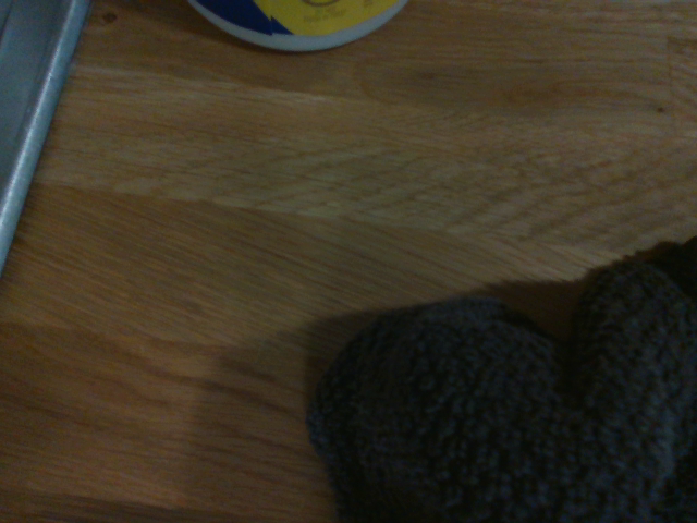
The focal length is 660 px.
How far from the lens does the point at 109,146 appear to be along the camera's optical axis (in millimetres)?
242

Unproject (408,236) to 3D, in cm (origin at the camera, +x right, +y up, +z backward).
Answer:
(2.1, 0.7, -23.5)

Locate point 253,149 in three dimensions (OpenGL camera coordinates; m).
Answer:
(-0.036, 0.039, -0.244)

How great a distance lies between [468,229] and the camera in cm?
23.7

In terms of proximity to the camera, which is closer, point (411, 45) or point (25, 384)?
point (25, 384)

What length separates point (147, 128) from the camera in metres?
0.246

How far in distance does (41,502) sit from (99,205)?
98 mm

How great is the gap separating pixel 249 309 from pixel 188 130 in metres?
0.074

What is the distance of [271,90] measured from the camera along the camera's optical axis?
0.253 m

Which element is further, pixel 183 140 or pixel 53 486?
pixel 183 140

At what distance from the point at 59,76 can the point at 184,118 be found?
49 mm

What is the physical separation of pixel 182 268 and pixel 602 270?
146 mm

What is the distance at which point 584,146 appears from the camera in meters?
0.250

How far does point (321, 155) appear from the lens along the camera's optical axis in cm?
24.5

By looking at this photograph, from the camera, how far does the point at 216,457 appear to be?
0.681 ft

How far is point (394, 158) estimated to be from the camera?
245mm

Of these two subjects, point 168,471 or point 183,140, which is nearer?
point 168,471

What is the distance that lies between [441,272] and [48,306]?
0.436 feet

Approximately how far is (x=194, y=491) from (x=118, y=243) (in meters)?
0.087

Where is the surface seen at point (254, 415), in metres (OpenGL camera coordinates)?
(-0.031, -0.051, -0.212)

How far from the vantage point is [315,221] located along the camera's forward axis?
0.772 feet
